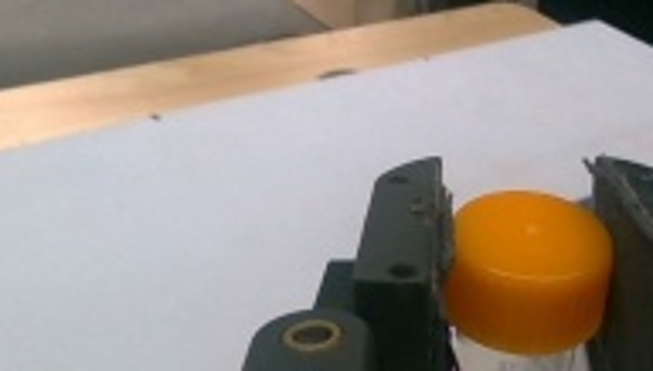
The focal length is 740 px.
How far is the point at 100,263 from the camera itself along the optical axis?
0.34 m

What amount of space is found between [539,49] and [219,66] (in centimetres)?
24.3

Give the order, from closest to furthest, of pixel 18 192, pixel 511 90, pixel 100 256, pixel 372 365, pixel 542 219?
pixel 372 365, pixel 542 219, pixel 100 256, pixel 18 192, pixel 511 90

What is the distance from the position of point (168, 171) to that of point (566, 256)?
0.33 m

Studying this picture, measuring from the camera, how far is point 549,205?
0.09 m

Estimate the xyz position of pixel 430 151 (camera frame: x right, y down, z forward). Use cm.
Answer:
(6.1, -2.0, 42.8)

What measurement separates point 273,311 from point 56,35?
75.96 inches

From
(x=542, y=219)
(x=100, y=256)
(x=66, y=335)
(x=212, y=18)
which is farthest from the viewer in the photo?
(x=212, y=18)

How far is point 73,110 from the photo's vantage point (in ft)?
1.56

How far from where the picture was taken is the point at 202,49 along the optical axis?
81.83 inches

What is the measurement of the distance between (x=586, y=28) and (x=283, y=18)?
69.56 inches

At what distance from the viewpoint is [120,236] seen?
0.35m

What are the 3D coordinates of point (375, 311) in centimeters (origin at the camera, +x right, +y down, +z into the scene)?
(0.5, 1.3, 7.4)

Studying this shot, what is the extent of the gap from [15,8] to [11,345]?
82.95 inches

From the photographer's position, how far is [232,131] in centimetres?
43.2

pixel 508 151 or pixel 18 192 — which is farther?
pixel 508 151

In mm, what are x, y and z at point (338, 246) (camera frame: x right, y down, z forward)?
(7, 29, 353)

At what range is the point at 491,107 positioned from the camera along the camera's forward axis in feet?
1.57

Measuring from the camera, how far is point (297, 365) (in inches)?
2.63

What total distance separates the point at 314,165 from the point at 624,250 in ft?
1.07

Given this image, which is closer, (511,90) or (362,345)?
(362,345)

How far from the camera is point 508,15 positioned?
2.214ft

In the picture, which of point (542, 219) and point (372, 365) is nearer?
point (372, 365)
